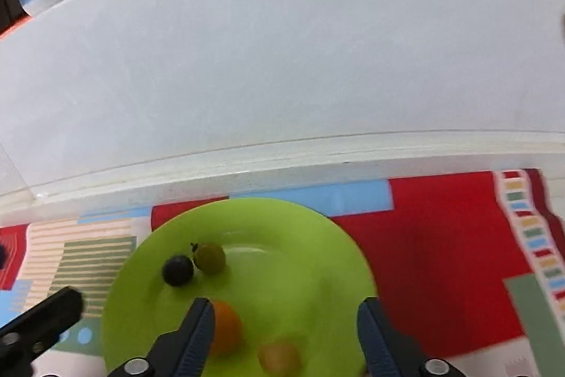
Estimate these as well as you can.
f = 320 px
Operator: Which side of the dark plum do I nudge, right or left, so it ends up farther from the middle of the image?
Robot: right
Operator: If you number the objects in this photo along a horizontal line so that the dark plum gets a larger number than the small yellow fruit at (279, 358), do you start counting from the left or right?
Robot: right
